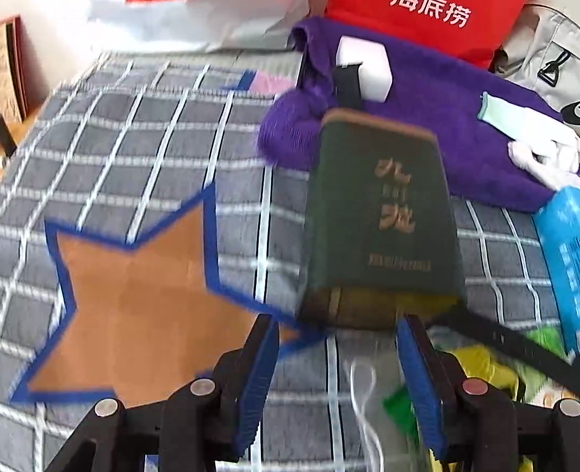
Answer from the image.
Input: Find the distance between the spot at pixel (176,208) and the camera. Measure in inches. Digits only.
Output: 8.6
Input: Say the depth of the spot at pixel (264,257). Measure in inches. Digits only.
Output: 8.1
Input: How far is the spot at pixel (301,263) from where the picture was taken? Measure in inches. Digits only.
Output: 8.0
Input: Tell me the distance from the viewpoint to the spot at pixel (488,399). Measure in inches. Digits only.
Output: 2.5
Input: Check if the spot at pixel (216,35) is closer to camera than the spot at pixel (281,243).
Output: No
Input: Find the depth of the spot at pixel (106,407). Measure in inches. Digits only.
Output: 2.7
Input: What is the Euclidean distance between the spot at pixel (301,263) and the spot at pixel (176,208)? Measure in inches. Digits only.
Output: 3.6
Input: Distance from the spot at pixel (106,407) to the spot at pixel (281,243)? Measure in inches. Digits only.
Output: 6.1
